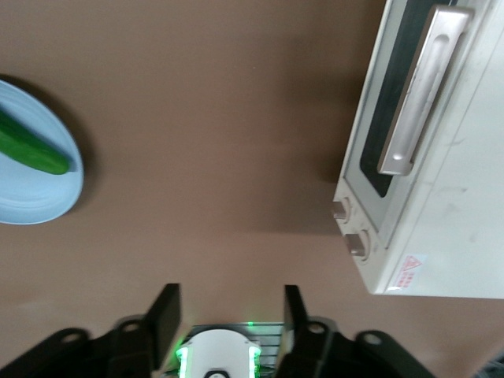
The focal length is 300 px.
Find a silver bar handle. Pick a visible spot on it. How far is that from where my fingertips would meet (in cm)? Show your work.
Where the fingertips would meet: pixel (236, 293), depth ≈ 15.5 cm
Silver bar handle: pixel (446, 23), depth ≈ 21.6 cm
Ahead = object depth - fingertip depth = 21.6 - 15.5 = 6.1 cm
Right of the fingertips ≈ 14.7 cm
Down from the fingertips ≈ -17.3 cm
Straight-line distance = sqrt(ahead^2 + right^2 + down^2) = sqrt(6.1^2 + 14.7^2 + (-17.3)^2) = 23.5 cm
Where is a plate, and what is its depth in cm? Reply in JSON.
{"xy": [35, 196], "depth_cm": 46.7}
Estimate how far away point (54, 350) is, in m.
0.091
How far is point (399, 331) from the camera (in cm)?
72.1
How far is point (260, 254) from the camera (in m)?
0.568
